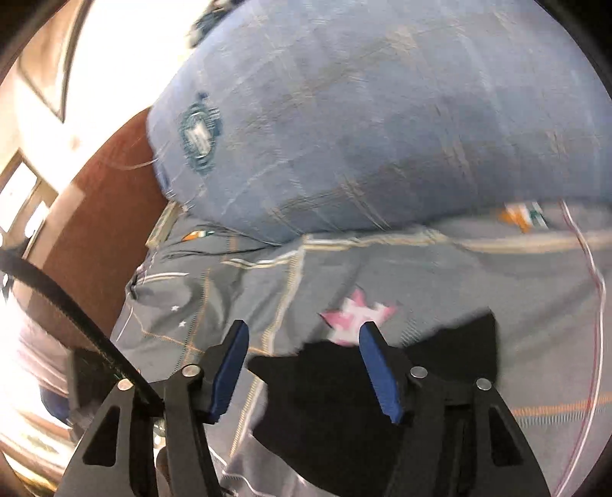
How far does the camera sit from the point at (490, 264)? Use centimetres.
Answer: 20.7 centimetres
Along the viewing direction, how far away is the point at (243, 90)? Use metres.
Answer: 0.288 metres
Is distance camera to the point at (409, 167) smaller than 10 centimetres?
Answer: no
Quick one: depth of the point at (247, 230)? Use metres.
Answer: 0.494 metres
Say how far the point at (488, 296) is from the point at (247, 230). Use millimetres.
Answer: 451 millimetres
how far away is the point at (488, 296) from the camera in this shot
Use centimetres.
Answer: 19.0 centimetres
